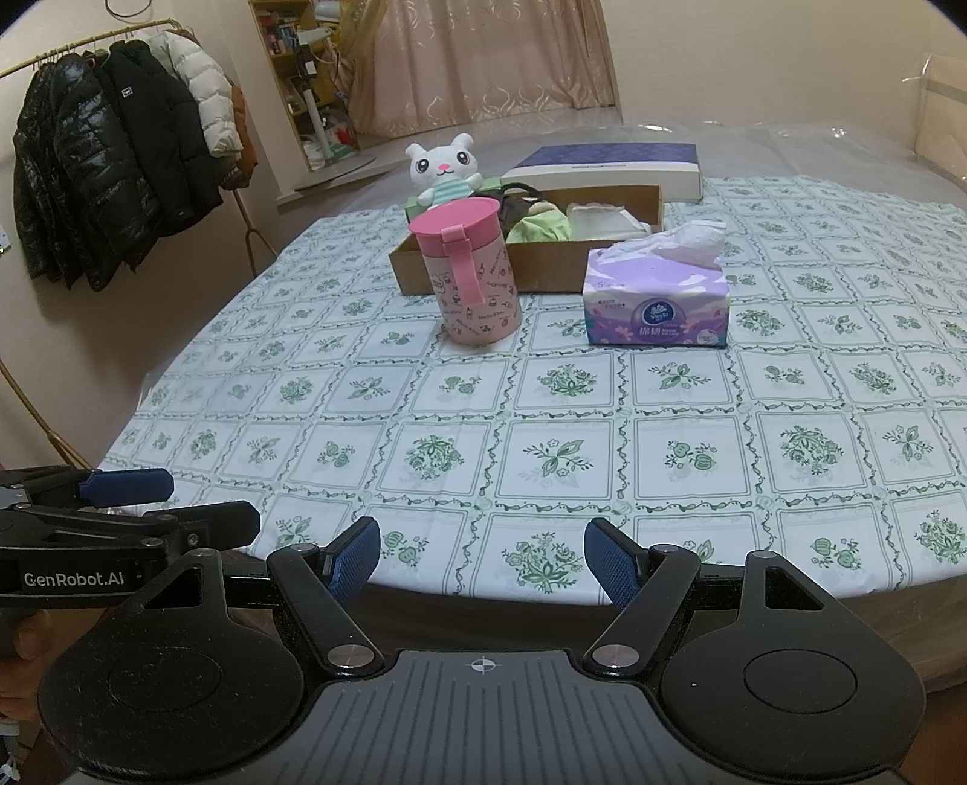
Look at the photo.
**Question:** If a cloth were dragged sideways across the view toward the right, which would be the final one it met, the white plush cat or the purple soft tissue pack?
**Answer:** the purple soft tissue pack

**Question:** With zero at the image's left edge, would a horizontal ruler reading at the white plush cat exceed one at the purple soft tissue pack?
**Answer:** no

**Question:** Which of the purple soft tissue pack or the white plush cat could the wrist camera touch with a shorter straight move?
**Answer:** the purple soft tissue pack

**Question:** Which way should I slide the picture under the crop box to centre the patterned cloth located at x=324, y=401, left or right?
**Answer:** right

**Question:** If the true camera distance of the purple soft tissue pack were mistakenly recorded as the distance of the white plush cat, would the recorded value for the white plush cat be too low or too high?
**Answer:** too low

